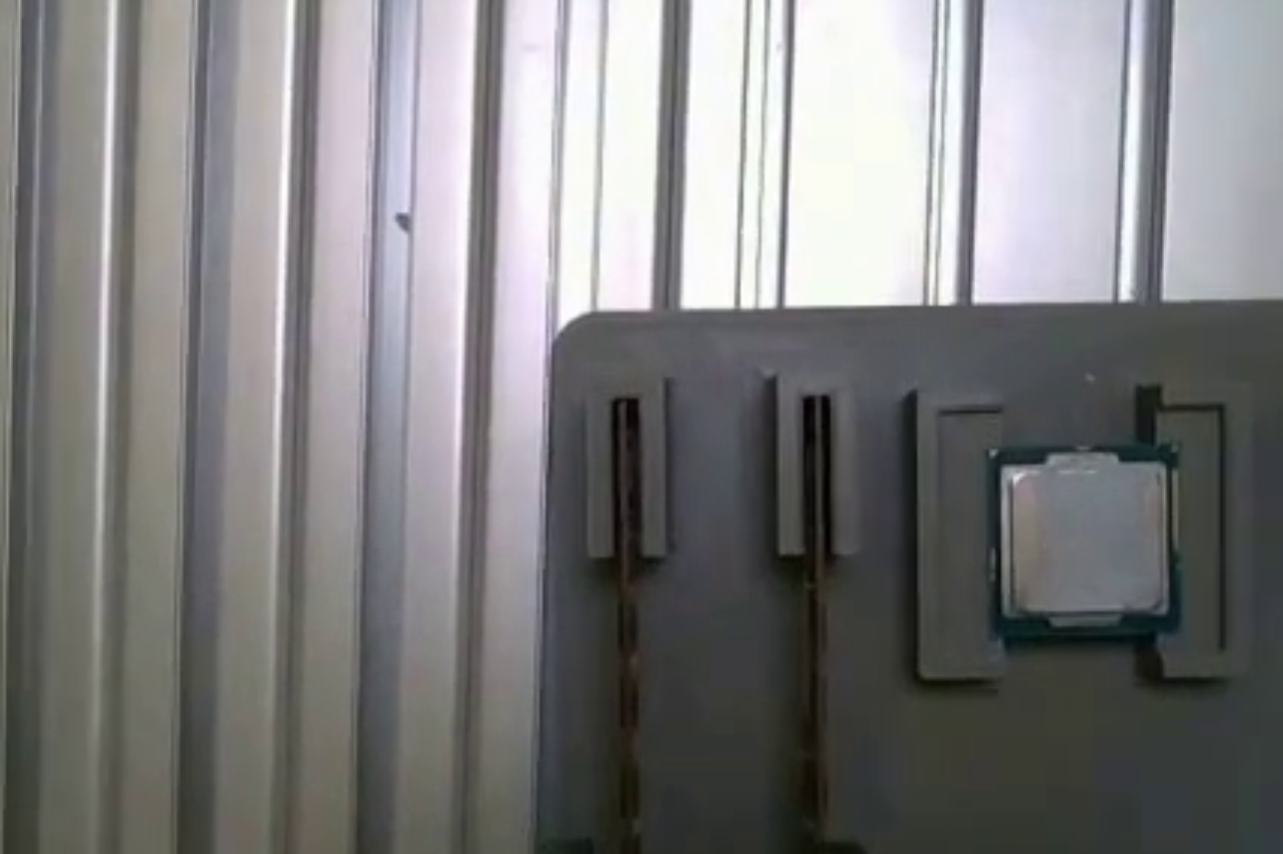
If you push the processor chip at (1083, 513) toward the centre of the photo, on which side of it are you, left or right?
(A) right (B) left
(A) right
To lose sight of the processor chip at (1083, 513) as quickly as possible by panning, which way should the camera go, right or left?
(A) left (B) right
(A) left
